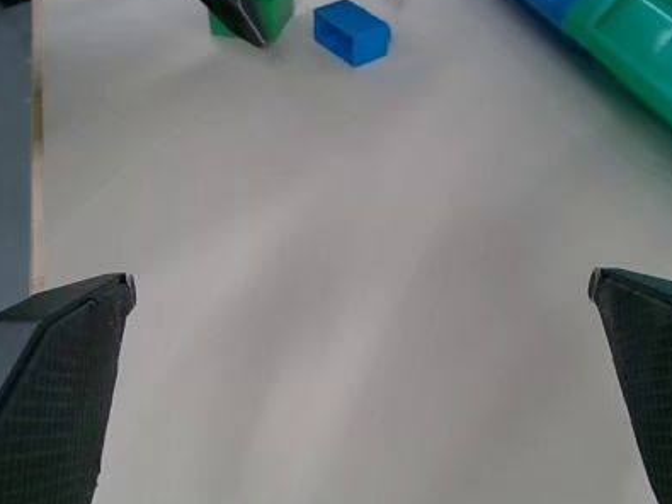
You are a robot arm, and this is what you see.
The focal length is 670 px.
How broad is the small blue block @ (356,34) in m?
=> About 0.022 meters
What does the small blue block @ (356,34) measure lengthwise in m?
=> About 0.036 meters
